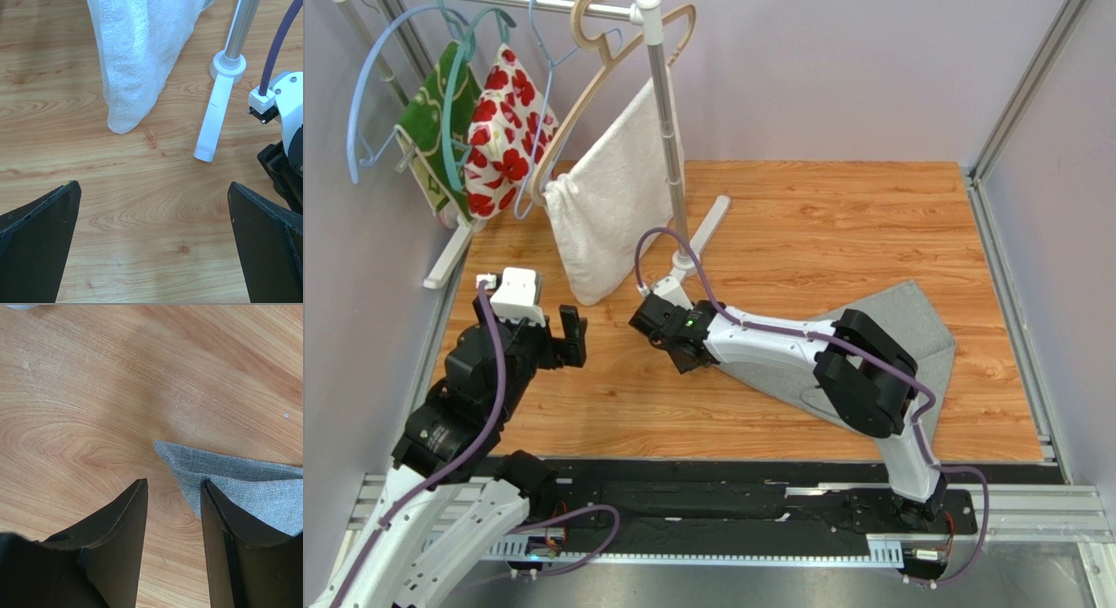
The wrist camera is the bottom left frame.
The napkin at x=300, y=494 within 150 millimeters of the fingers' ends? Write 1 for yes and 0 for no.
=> 1
